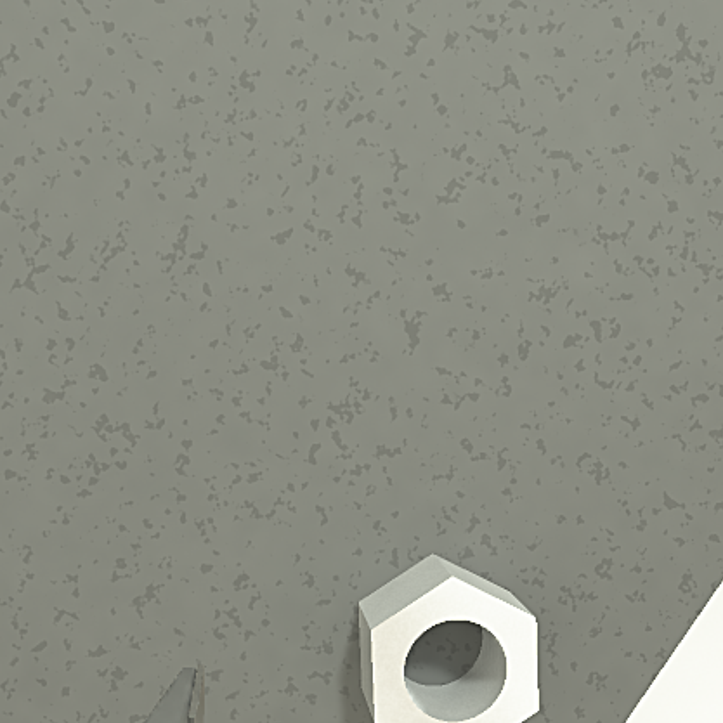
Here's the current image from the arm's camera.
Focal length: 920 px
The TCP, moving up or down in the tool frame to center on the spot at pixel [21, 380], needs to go 5 centimeters up.
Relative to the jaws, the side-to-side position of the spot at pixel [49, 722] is 9 centimeters to the left.
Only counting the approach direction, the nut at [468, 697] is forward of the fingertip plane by 6 centimeters.
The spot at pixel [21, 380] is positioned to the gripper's left.
